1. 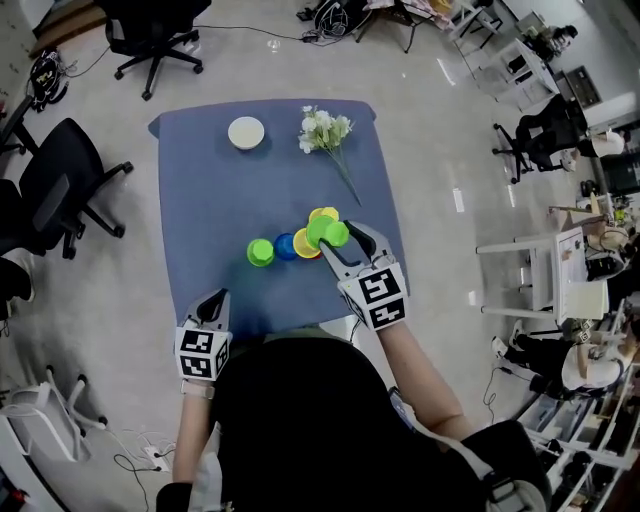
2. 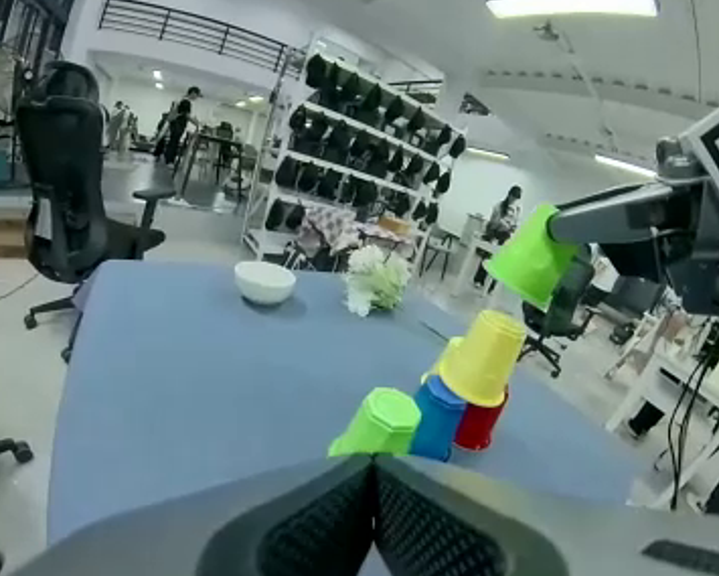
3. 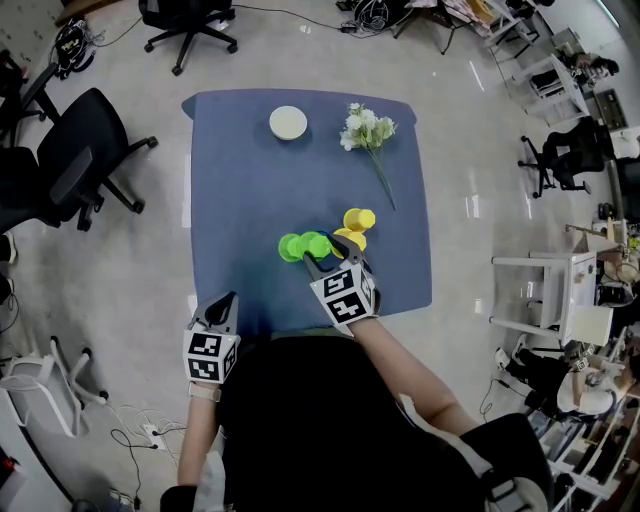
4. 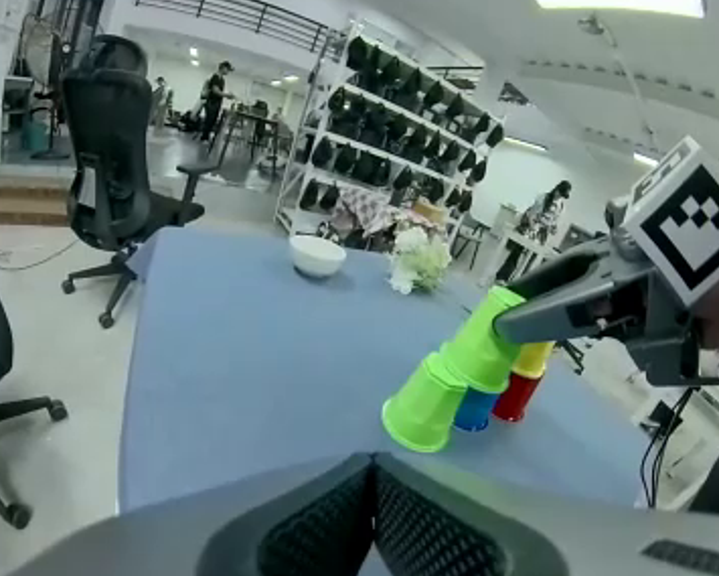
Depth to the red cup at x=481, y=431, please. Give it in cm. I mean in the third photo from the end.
31
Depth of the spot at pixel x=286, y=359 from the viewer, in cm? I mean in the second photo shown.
38
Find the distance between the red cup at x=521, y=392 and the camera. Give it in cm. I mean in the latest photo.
32
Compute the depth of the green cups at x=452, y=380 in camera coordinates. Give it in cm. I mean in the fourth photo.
25
